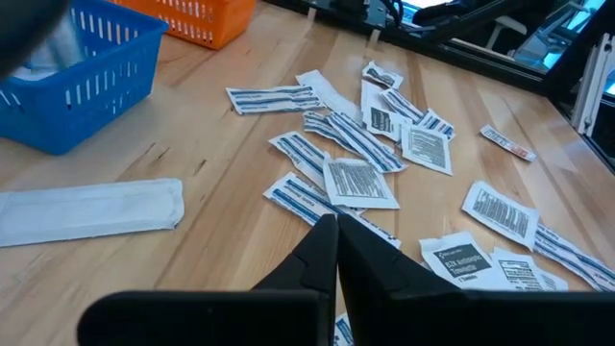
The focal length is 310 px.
the blue-striped packet at x=379, y=153 camera range (centimetres) = 27.1
side offset the plain white packet at x=106, y=210 (centimetres; positive means right) = -12.2
left/right shift for the blue-striped packet at x=379, y=153 (centimetres; use signs: + is right) = 5.0
